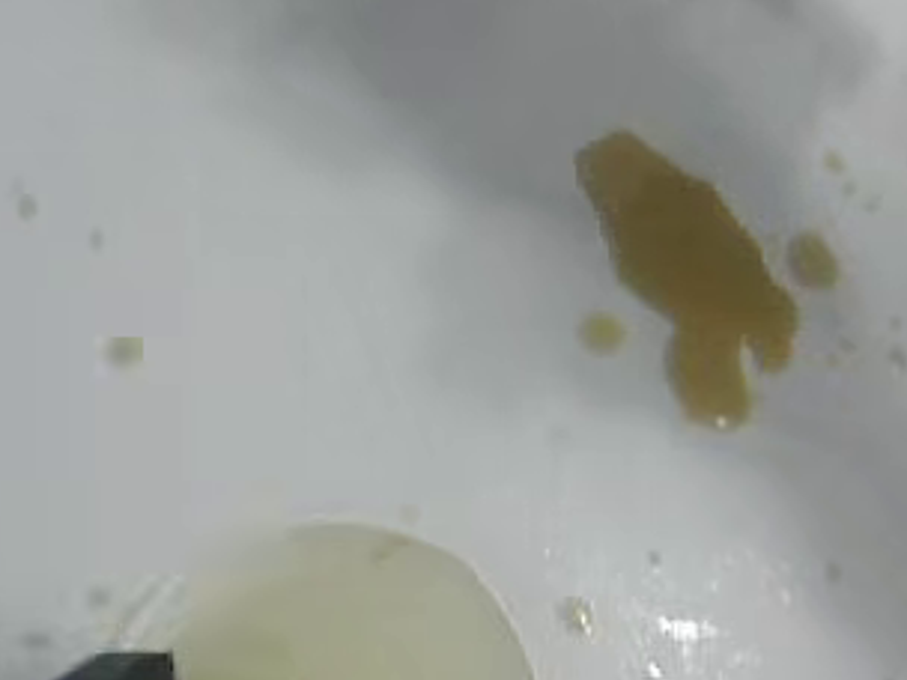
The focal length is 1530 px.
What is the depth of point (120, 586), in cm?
30.0
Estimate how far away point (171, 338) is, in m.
0.32
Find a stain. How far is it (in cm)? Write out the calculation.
Location: (684, 255)
Endpoints: (633, 134), (745, 368)
Apparent size = sqrt((745 - 633)^2 + (368 - 134)^2) = 259 px
Real size: about 7.0 cm
Depth = focal length * real size / apparent size = 1530 * 7.0 / 259 = 41.4 cm
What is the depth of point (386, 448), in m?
0.34
